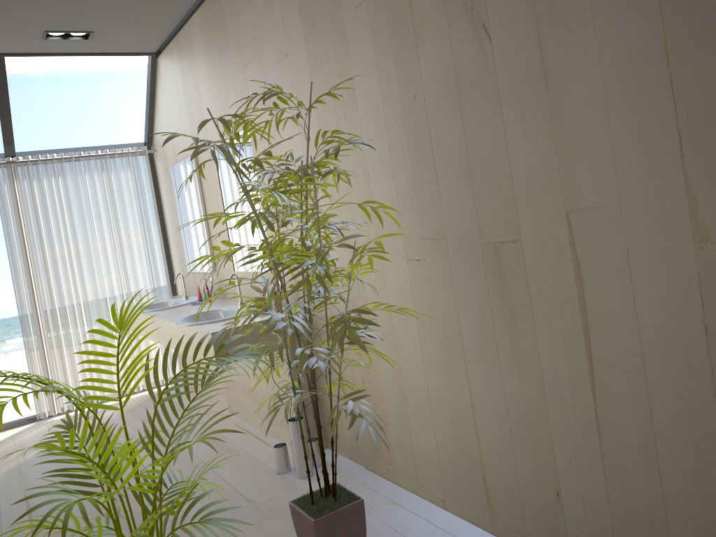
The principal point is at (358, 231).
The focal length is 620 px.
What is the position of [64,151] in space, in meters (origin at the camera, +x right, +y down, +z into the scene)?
(-2.45, -0.67, 5.18)

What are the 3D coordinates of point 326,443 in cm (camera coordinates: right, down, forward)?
(-17, 116, 339)

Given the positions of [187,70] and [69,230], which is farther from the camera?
[69,230]

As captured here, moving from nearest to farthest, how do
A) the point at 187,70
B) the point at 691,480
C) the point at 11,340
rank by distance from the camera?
1. the point at 691,480
2. the point at 187,70
3. the point at 11,340

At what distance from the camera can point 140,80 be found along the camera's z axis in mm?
14902

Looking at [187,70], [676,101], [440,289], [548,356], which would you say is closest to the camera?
[676,101]

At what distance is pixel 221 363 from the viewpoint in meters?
1.89

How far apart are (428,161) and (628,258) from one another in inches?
33.6

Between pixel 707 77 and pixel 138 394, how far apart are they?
16.6 ft

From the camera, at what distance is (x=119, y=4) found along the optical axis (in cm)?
384

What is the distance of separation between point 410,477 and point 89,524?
61.8 inches

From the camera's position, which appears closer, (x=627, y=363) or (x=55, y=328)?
(x=627, y=363)

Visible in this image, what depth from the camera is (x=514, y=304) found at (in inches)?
79.6

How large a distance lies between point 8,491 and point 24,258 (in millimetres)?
1964

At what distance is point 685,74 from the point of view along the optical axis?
144 cm

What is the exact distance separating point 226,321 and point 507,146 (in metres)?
2.02

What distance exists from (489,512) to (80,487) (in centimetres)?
233

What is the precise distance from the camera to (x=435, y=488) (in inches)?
101

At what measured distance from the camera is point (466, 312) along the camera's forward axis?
2.23 metres

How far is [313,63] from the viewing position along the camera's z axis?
9.44 ft

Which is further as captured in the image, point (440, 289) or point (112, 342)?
point (112, 342)

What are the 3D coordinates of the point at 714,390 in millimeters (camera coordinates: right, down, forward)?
(861, 385, 1496)

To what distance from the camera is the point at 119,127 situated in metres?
14.7
